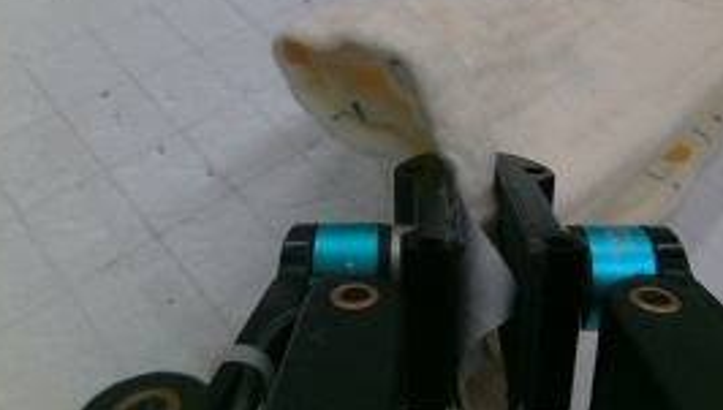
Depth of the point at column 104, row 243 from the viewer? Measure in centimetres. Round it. 13cm
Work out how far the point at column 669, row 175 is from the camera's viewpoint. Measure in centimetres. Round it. 15cm
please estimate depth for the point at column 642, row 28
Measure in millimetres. 180mm
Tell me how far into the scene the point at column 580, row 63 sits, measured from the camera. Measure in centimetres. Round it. 17cm
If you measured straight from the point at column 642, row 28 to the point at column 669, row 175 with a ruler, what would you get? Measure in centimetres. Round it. 6cm
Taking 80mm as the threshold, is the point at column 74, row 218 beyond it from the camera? yep
